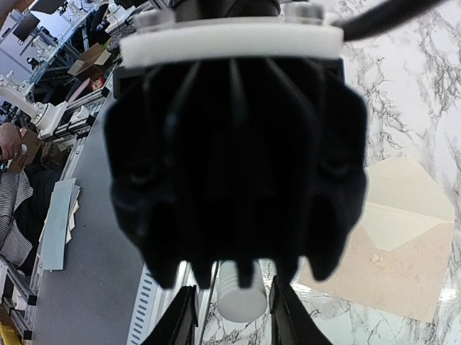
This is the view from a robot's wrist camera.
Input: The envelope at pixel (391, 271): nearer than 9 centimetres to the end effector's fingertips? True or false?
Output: False
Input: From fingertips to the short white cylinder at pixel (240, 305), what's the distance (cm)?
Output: 1.1 centimetres
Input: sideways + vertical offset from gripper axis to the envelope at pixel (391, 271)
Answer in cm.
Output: Right by 17.5 centimetres / down by 9.8 centimetres
